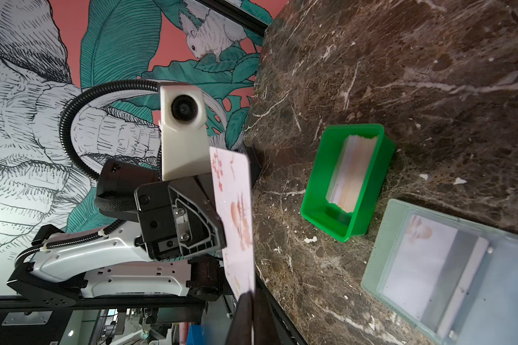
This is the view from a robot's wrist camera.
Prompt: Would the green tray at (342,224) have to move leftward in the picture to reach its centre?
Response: Yes.

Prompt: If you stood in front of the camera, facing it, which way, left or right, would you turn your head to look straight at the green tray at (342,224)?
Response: Left.

